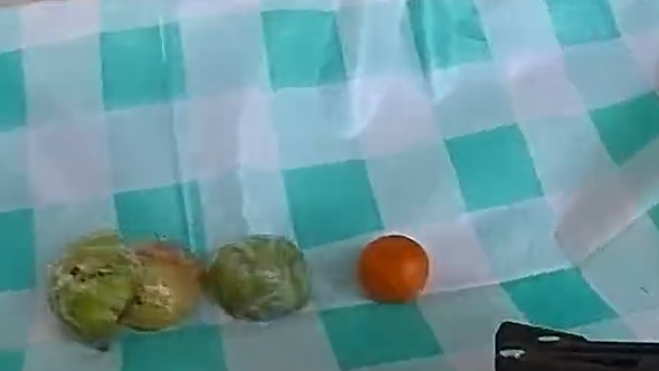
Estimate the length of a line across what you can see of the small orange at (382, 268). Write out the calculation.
Actual size ~ 4.1 cm
Edge pixels: (357, 268), (429, 268)
Apparent size = 429 - 357 = 72 px
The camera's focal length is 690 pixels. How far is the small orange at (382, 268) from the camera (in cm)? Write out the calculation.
Distance = focal length * actual size / apparent size = 690 * 4.1 / 72 = 39.3 cm
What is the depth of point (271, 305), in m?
0.387
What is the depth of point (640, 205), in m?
0.415
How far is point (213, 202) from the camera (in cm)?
44.2
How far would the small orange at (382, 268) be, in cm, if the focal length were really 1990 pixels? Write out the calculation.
Distance = focal length * actual size / apparent size = 1990 * 4.1 / 72 = 113.3 cm
